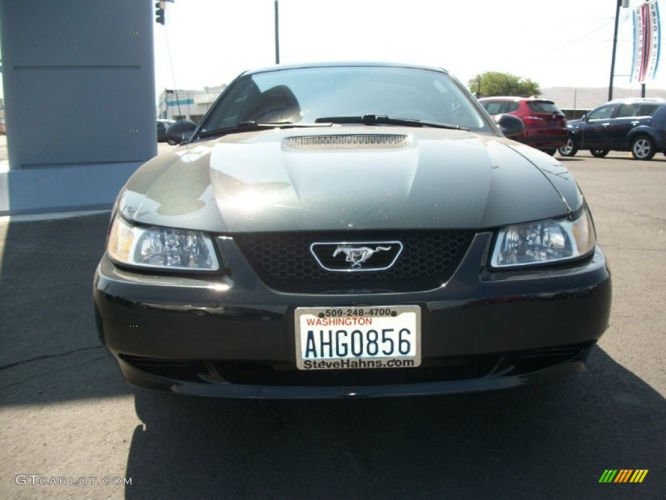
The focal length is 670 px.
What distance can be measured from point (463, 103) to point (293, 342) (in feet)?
6.80

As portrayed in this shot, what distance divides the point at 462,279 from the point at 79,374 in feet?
6.17

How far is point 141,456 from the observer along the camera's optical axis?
2279 mm

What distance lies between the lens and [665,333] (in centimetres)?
342

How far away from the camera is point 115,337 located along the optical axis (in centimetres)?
211

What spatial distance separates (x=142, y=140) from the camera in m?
9.76

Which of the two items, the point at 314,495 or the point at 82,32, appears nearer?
the point at 314,495

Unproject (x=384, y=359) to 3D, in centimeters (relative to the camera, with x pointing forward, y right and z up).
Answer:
(198, 15, -32)

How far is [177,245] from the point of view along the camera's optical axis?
6.99 feet

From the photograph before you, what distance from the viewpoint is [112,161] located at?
966 cm

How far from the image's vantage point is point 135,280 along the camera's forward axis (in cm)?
210

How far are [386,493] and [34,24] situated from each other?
353 inches

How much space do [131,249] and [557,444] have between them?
61.9 inches

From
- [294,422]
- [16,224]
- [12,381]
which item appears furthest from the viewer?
[16,224]

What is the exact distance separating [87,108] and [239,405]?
7.86 metres

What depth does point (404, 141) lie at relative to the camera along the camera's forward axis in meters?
2.75

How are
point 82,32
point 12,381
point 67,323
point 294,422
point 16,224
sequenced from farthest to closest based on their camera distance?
point 82,32 > point 16,224 > point 67,323 > point 12,381 > point 294,422

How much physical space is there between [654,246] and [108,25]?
7.52 metres

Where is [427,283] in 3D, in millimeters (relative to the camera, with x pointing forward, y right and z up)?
(2008, 282, -100)

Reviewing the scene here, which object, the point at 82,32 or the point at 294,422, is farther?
the point at 82,32

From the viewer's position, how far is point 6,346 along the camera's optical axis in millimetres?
3367

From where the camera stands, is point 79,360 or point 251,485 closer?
point 251,485

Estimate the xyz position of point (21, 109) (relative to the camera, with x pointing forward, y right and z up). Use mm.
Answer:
(9078, -4198, 1890)
